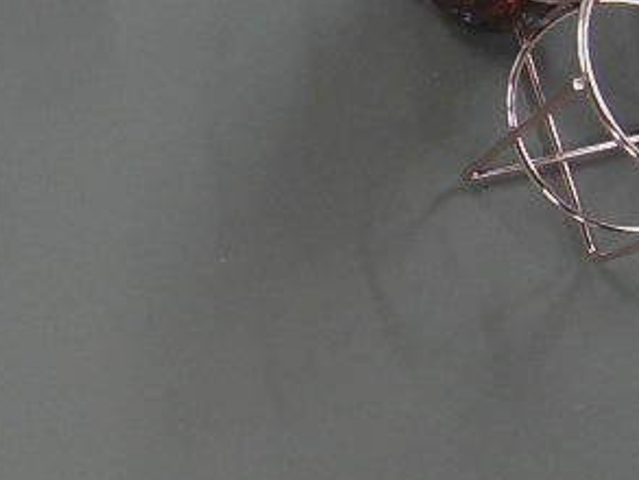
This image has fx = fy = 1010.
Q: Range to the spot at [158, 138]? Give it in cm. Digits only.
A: 40.0
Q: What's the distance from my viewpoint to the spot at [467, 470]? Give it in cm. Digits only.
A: 39.7
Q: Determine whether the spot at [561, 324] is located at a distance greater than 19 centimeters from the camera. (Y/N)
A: Y.
